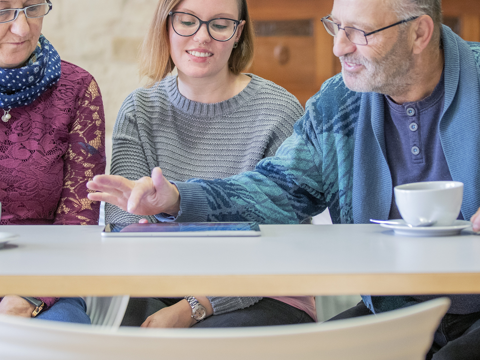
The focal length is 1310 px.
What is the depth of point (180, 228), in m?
1.84
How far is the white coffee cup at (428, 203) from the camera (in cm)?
181.5
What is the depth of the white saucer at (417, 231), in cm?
179.8
